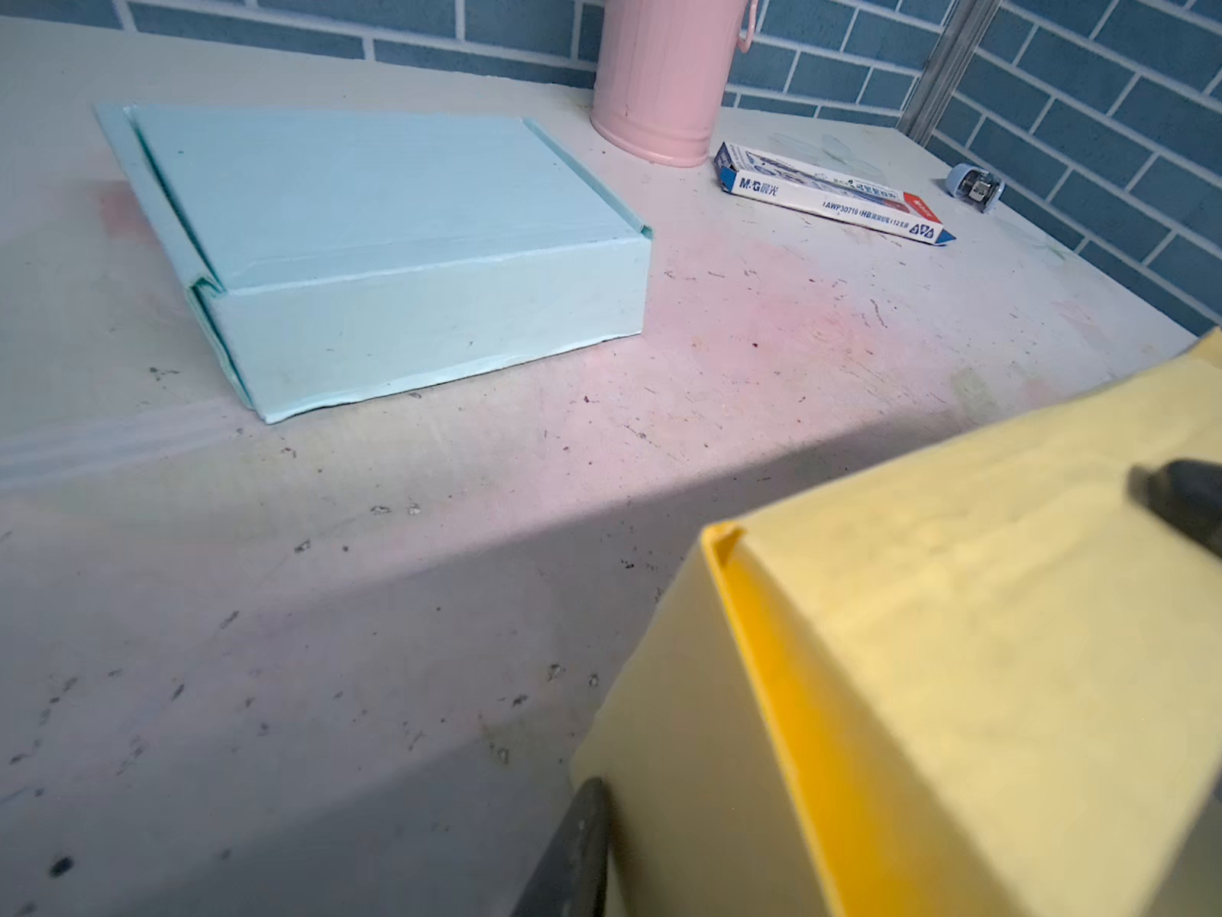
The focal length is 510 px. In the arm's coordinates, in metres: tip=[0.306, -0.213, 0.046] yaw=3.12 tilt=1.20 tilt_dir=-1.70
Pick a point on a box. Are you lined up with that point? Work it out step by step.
Box: at (394, 253)
Going straight down, the gripper lands at: (672, 799)
Gap right in the image ≈ -0.093 m
Gap up in the image ≈ 0.140 m
Image right, in the arm's axes = (cos(yaw), sin(yaw)) = (cos(3.12), sin(3.12)) = (-1.000, 0.022)
Image up, in the arm's axes = (-sin(yaw), cos(yaw)) = (-0.022, -1.000)
Move = gap right * image right + gap up * image up = -0.093 * (-1.000, 0.022) + 0.140 * (-0.022, -1.000) = (0.090, -0.142) m
New position = tip + move = (0.306, -0.213) + (0.090, -0.142) = (0.396, -0.355) m
Length of the move = sqrt(0.090^2 + (-0.142)^2) = 0.168 m
Lined up (within 0.02 m)? 0.168 >= 0.02, so no
